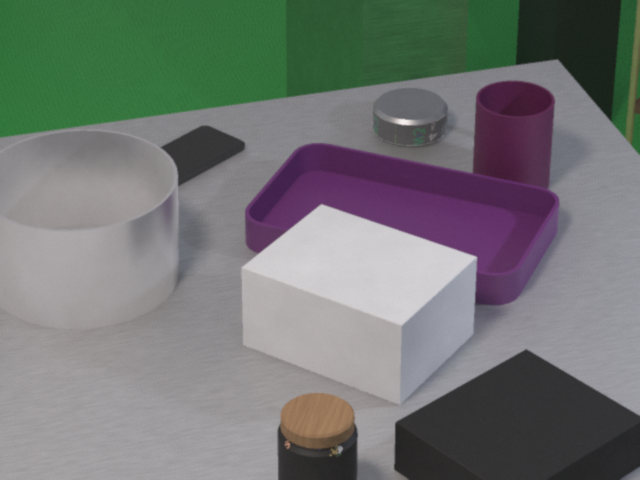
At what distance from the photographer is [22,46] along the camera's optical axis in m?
4.445

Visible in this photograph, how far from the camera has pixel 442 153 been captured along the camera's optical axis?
7.756 feet

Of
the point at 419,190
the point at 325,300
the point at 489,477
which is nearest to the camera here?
the point at 489,477

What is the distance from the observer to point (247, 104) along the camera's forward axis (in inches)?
96.90

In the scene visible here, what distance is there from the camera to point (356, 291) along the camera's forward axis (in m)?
1.962

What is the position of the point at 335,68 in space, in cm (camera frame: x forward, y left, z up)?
(369.2, -2.7, 30.1)

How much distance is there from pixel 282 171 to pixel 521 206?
0.259 meters

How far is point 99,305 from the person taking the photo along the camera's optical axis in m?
2.058

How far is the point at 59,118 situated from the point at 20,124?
0.078 metres

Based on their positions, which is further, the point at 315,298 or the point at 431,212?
the point at 431,212

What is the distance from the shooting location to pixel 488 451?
5.959 feet

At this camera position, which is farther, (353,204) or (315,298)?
(353,204)

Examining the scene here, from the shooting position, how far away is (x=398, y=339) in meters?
1.926

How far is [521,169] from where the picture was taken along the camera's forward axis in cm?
225.5

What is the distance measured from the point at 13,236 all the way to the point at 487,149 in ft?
1.754

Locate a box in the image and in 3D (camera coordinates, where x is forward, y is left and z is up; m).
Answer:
[359, 302], at (1.946, -0.037, -0.058)

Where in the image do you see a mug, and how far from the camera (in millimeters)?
(514, 132), 2230 millimeters

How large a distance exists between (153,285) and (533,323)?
37.8cm

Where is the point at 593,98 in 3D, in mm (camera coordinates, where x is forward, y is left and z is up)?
(4109, -534, 276)
